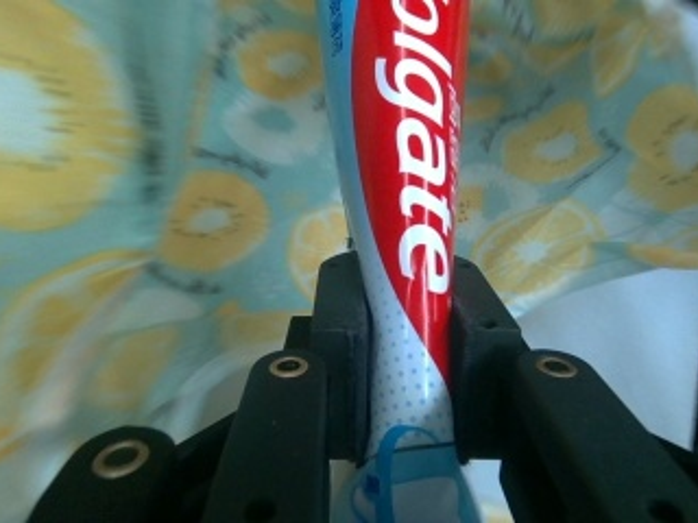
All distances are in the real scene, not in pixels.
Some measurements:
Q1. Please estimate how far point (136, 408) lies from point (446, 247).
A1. Close to 13.0 centimeters.

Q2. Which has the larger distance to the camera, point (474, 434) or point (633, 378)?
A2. Looks like point (633, 378).

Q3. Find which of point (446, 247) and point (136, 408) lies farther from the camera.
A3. Point (136, 408) is further away.

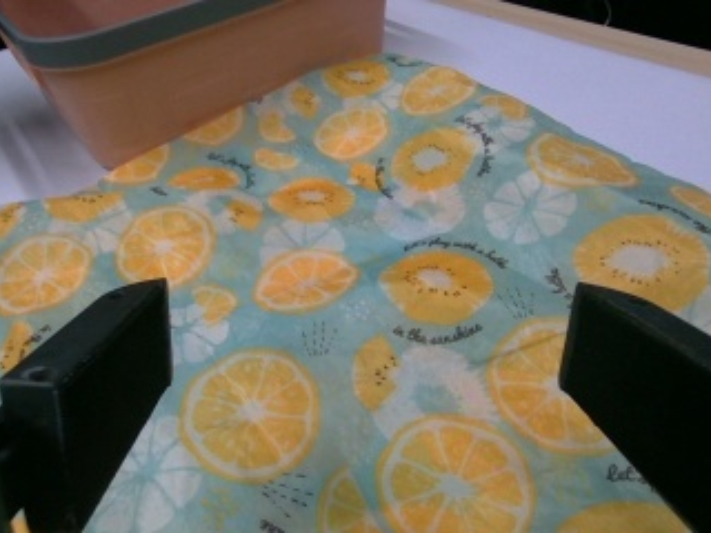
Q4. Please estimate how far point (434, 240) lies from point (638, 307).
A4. Close to 15.6 centimeters.

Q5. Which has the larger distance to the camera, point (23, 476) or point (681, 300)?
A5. Looks like point (681, 300).

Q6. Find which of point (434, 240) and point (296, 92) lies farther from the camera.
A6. Point (296, 92) is further away.

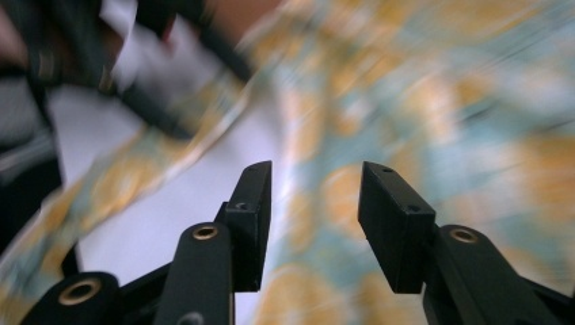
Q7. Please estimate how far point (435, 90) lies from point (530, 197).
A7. Close to 8.8 centimeters.

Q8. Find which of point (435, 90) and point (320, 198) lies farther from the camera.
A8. Point (435, 90) is further away.

